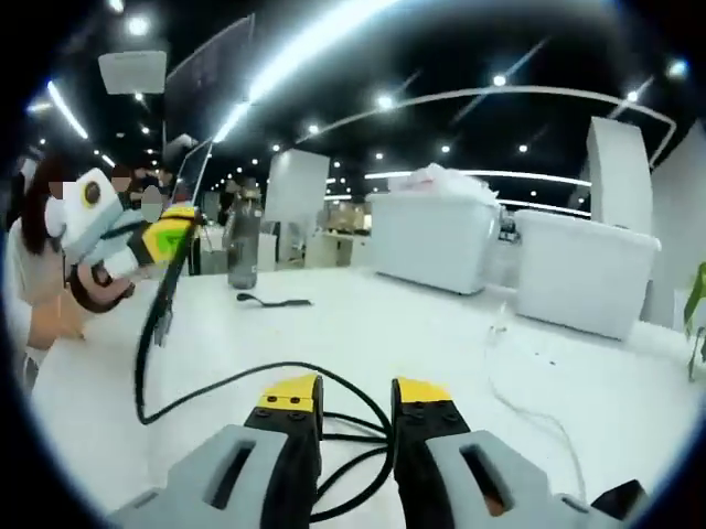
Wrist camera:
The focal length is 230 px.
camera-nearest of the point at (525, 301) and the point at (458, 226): the point at (525, 301)
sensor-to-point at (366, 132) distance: 404.2 cm
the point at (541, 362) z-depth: 24.6 cm
